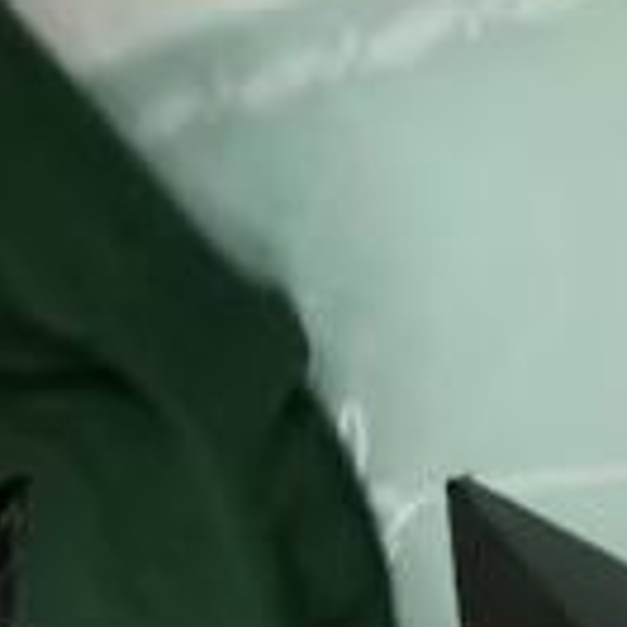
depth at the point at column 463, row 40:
25.2 centimeters
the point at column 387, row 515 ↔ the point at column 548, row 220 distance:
9.3 centimeters
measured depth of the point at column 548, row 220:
25.7 centimeters
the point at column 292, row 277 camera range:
28.7 centimeters
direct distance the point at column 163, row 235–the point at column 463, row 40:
9.3 centimeters
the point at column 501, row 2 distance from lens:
24.6 centimeters
